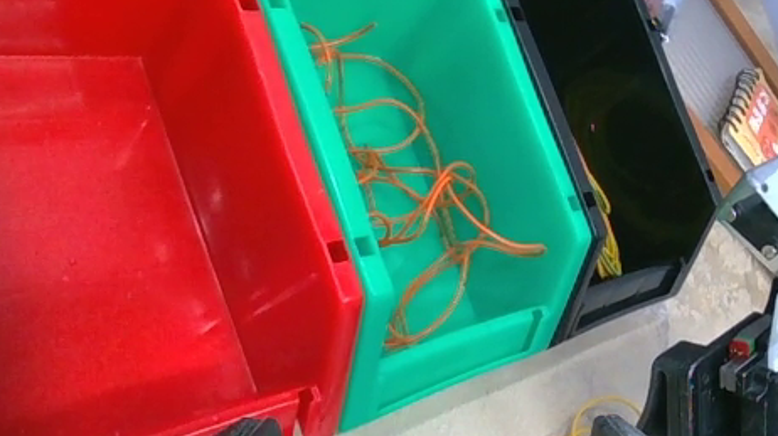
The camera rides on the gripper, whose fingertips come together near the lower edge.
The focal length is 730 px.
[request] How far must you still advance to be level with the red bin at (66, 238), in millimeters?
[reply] Roughly 110 millimeters
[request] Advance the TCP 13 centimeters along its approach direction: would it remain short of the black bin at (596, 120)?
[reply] Yes
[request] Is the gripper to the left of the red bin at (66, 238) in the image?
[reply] No
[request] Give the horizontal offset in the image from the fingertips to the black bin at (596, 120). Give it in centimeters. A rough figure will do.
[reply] 8 centimeters to the right
